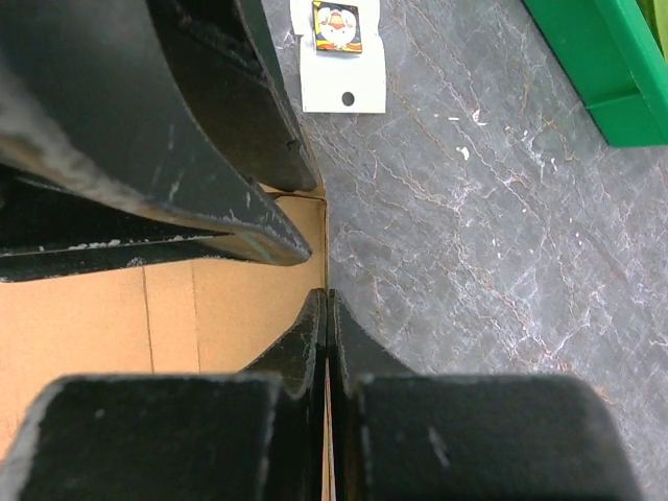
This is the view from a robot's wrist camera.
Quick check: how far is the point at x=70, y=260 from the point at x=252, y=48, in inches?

2.5 in.

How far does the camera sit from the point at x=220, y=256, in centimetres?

11.8 cm.

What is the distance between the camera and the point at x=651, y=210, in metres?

0.328 m.

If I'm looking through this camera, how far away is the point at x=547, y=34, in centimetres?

26.8 cm.

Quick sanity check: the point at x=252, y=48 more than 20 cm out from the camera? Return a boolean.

False

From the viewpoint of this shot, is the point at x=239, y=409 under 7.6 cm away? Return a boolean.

True

